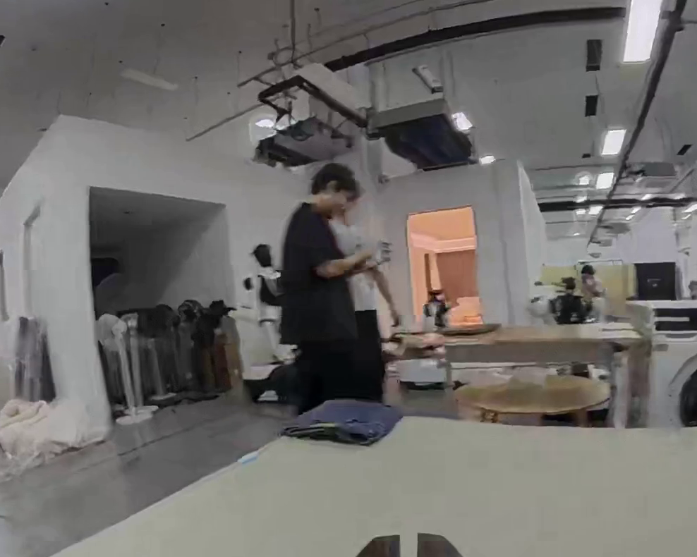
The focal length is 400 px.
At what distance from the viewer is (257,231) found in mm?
5694

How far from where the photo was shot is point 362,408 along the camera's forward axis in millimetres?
1079

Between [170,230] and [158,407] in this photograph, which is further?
[170,230]

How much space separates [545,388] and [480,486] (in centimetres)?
137.9

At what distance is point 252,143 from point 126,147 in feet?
8.839

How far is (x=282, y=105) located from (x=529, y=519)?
20.888ft

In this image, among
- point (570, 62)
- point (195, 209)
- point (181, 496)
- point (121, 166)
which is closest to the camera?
point (181, 496)

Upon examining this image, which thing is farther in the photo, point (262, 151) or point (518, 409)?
point (262, 151)

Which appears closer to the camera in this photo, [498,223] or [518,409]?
[518,409]

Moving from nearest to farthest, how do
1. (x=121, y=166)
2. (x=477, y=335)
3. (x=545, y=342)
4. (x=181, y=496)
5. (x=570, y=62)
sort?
1. (x=181, y=496)
2. (x=545, y=342)
3. (x=477, y=335)
4. (x=121, y=166)
5. (x=570, y=62)

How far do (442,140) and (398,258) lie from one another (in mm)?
2253

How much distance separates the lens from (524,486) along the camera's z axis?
59.5 centimetres

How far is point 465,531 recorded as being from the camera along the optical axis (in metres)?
0.482

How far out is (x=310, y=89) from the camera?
474.5 centimetres

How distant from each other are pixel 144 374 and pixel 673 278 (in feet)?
29.684

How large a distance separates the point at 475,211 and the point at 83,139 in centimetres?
563.2

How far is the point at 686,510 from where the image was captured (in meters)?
0.393

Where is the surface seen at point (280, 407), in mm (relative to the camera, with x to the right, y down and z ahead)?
(-689, 1237, 3770)

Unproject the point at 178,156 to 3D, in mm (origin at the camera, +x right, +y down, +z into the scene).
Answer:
(-2074, -1545, 4618)

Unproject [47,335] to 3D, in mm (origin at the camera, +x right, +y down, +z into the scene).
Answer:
(-2755, 356, 3025)

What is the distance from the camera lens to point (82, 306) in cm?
335.1

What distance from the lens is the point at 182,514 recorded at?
0.588 metres

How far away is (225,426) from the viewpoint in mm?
3225
